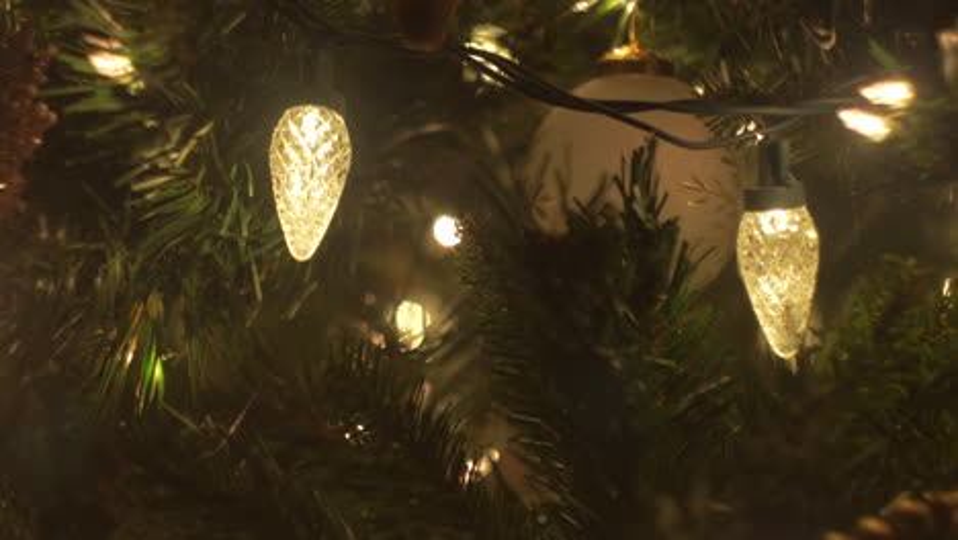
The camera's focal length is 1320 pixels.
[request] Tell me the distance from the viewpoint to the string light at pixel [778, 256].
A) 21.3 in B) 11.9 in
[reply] B) 11.9 in
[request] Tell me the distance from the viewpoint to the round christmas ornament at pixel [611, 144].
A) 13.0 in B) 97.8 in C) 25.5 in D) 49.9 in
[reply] A) 13.0 in
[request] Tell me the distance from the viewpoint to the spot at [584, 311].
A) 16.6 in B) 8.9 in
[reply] B) 8.9 in
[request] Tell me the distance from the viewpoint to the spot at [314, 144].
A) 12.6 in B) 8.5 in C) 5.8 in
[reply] A) 12.6 in
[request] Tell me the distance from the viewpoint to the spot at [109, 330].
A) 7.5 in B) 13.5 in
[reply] B) 13.5 in
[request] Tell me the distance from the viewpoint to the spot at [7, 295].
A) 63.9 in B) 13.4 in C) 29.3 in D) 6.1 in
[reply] B) 13.4 in
